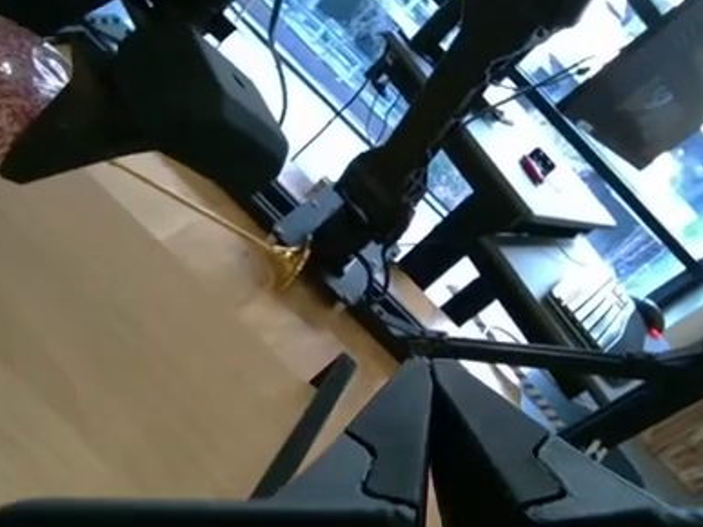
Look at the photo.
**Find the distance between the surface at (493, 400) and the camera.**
8.3 cm

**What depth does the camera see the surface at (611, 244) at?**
346.8 cm

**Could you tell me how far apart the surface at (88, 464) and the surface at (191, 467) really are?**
4.4 cm

